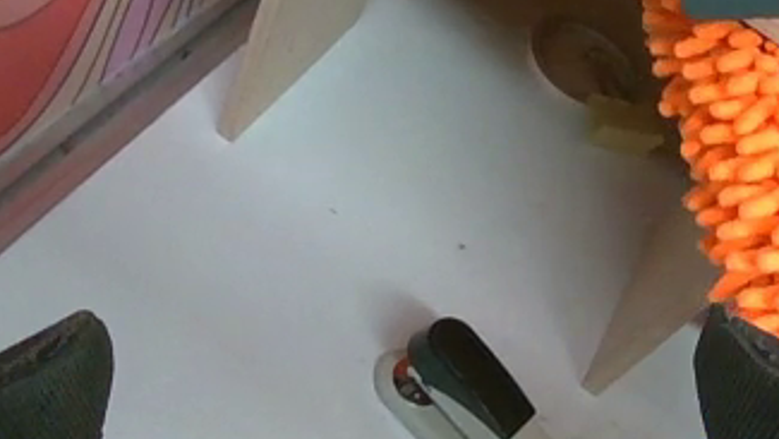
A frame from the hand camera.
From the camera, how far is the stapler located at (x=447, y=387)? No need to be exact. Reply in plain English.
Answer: The stapler is at a depth of 45 cm.
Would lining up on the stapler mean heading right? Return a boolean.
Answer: True
